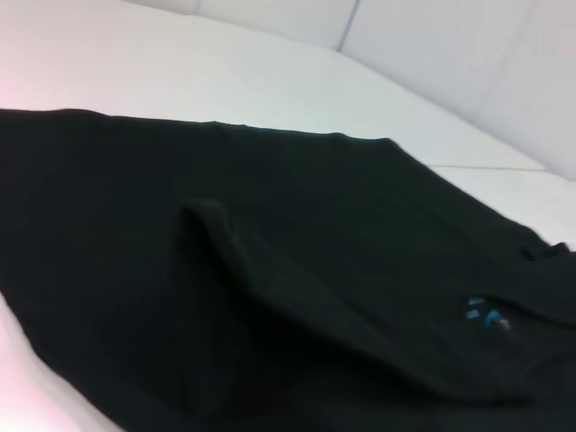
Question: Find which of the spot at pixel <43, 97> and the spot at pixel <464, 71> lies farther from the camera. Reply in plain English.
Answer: The spot at pixel <464, 71> lies farther out.

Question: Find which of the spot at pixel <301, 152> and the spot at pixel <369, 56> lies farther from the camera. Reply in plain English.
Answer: The spot at pixel <369, 56> lies farther out.

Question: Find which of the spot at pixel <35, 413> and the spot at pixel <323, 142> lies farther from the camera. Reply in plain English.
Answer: The spot at pixel <323, 142> lies farther out.

